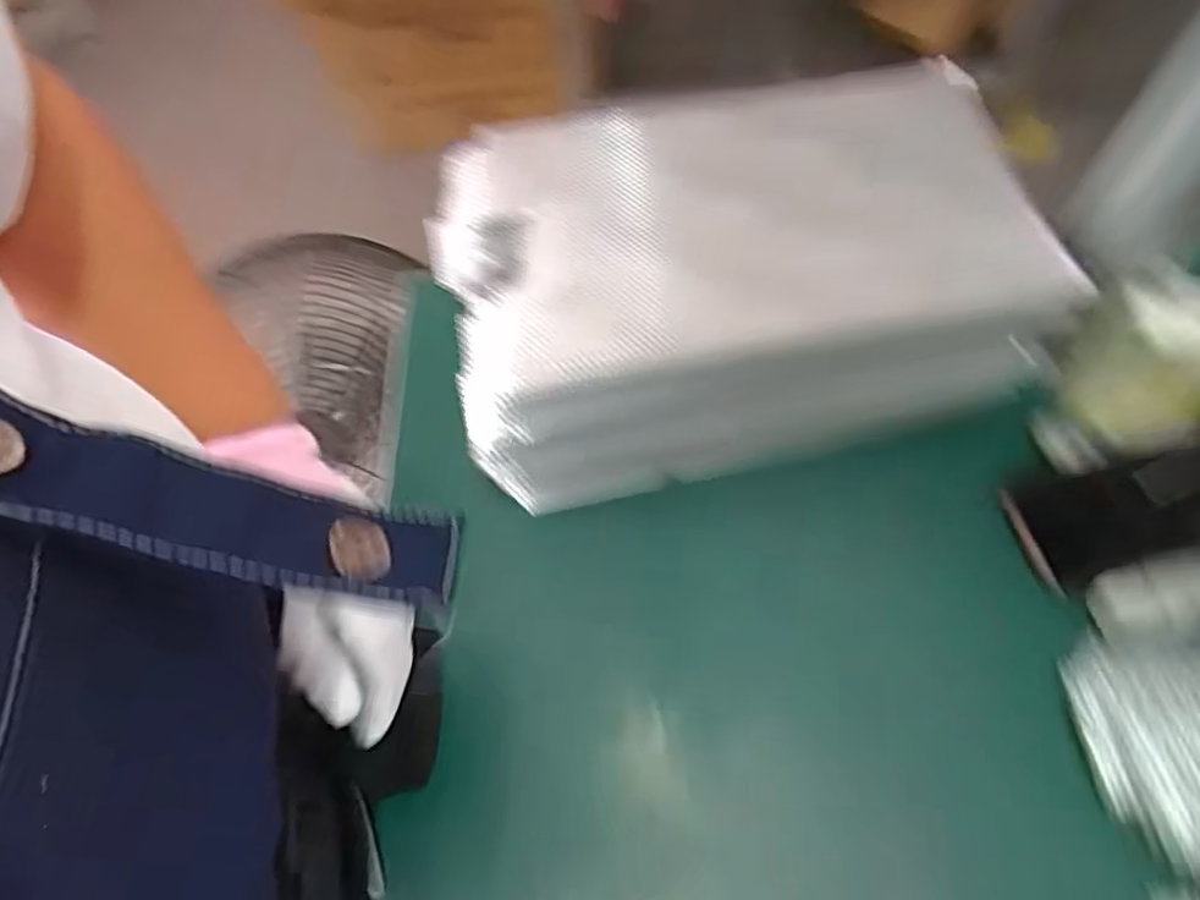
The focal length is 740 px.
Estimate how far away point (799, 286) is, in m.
0.446
